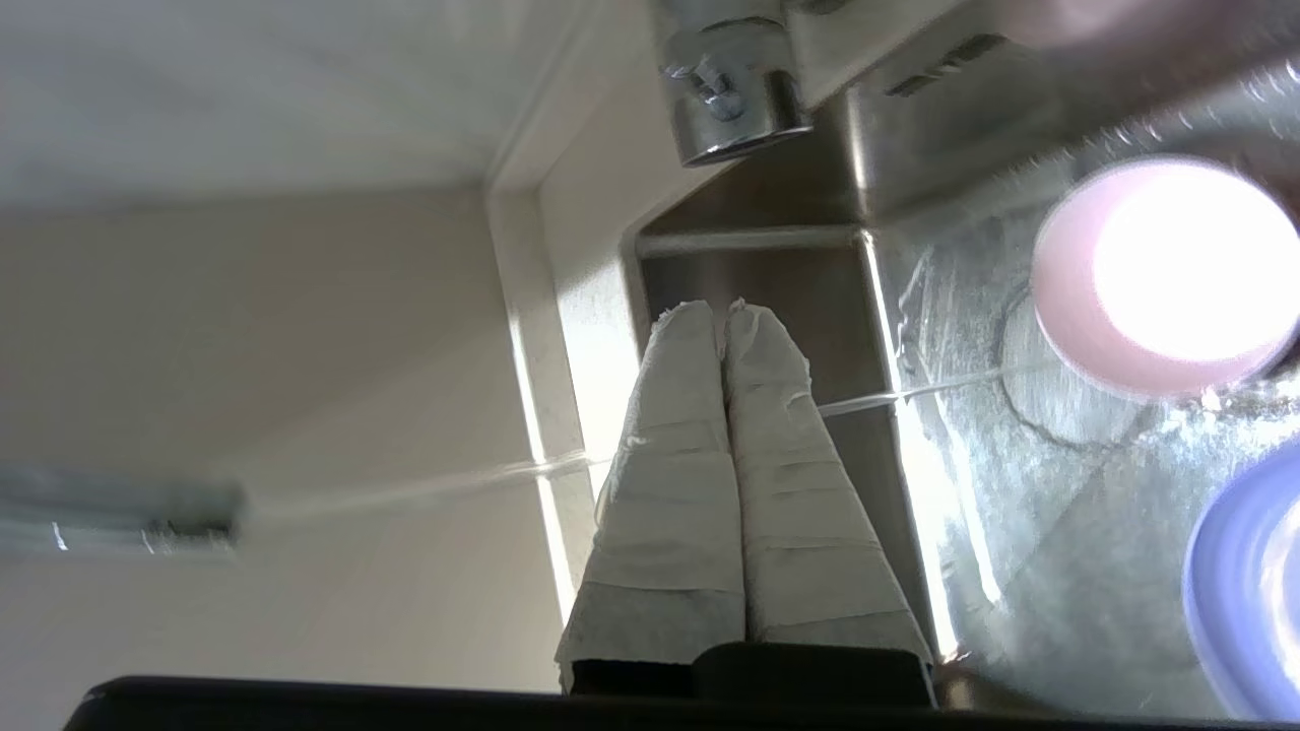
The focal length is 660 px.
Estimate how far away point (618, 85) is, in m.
0.458
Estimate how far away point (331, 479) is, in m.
0.581
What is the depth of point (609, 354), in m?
0.554
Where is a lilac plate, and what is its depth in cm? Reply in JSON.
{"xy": [1253, 579], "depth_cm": 33.2}
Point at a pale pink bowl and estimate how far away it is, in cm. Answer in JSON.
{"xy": [1158, 274], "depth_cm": 35.2}
